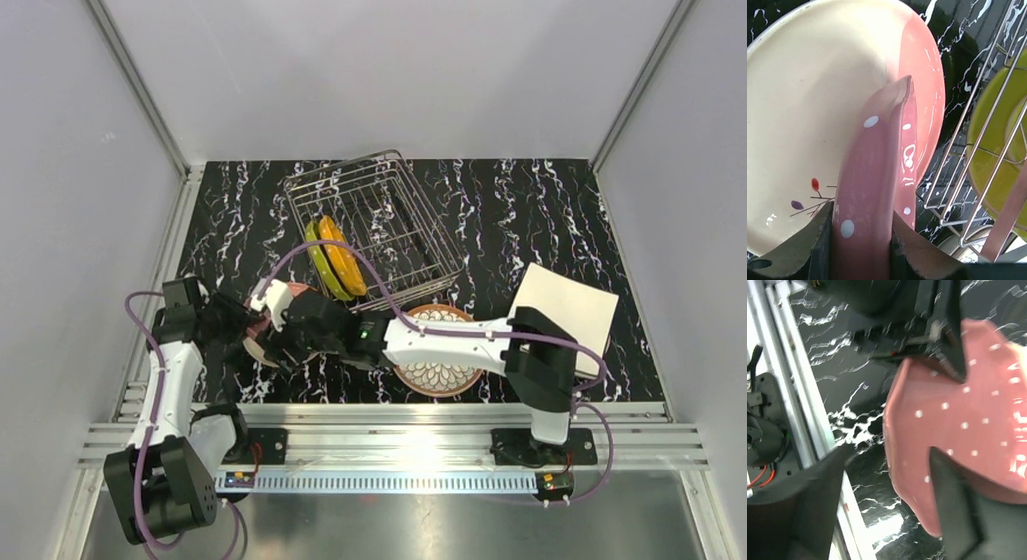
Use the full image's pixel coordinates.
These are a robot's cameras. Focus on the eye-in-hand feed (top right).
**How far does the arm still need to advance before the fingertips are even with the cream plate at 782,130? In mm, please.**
56 millimeters

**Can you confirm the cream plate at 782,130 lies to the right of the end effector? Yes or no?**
No

